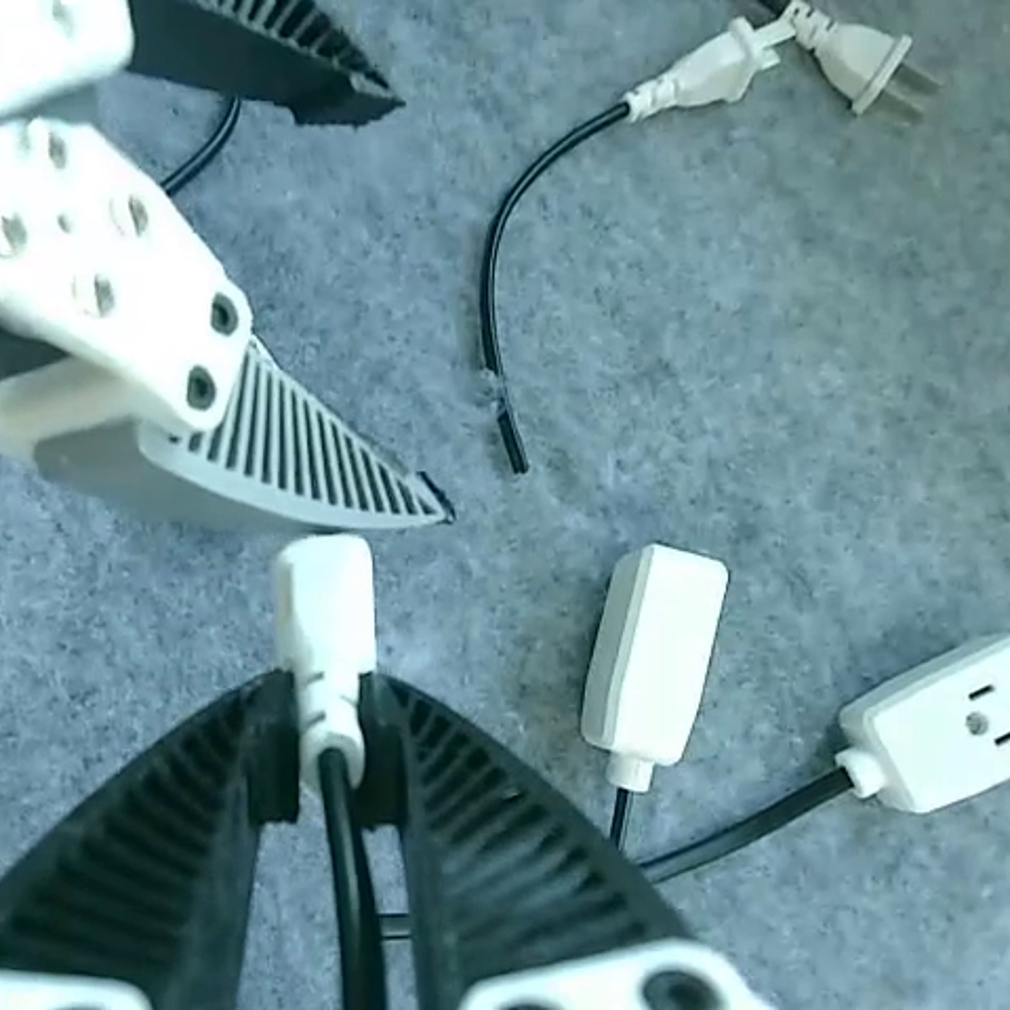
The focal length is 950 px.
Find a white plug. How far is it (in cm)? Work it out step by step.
Position in the image: (665, 594)
Endpoints: (620, 785), (676, 550)
Span in the image = sqrt((676 - 620)^2 + (785 - 550)^2) = 242 px
True span: about 5.7 cm
Distance from the camera = focal length * true span / span in the image = 950 * 5.7 / 242 = 22.4 cm
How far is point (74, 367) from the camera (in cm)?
11.7
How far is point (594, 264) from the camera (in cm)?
27.3
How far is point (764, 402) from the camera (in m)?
0.269
